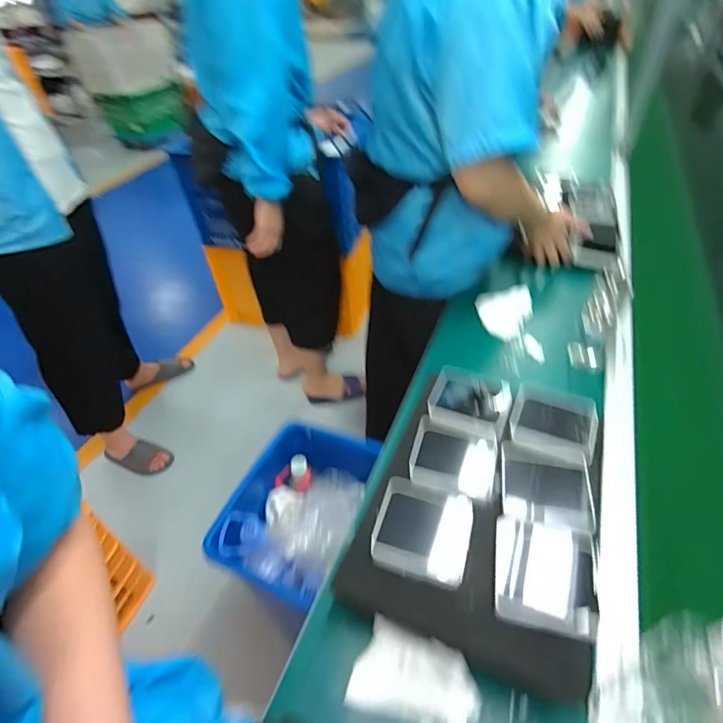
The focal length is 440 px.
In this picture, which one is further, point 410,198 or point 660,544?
point 660,544

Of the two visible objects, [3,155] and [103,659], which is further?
[3,155]

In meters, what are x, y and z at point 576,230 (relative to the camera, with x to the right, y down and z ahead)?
(0.496, -0.302, 1.017)

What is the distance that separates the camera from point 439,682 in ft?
1.455

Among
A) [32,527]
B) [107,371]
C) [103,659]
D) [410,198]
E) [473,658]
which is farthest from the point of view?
[107,371]

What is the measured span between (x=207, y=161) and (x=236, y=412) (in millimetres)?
1015

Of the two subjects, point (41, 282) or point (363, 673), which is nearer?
point (363, 673)

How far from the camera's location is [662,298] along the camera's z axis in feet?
3.434

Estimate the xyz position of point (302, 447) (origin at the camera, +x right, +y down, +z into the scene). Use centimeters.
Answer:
(-12.5, 18.2, 92.8)

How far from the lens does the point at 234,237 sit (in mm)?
2006

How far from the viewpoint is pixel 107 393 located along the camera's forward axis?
5.166 feet

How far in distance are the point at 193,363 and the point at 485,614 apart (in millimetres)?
1814

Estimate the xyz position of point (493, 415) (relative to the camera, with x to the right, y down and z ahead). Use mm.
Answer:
(174, 72, 581)

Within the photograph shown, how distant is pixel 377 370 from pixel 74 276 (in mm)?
928

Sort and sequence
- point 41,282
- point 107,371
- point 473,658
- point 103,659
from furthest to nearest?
point 107,371, point 41,282, point 473,658, point 103,659

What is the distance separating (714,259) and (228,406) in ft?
6.737

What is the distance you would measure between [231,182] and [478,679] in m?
1.156

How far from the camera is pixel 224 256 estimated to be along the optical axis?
1965 millimetres

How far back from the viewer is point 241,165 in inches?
41.62

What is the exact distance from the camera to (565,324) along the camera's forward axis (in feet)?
3.306

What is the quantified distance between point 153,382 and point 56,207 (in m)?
0.942

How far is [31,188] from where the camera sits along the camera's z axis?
1.087 meters

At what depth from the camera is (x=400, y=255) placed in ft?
2.955
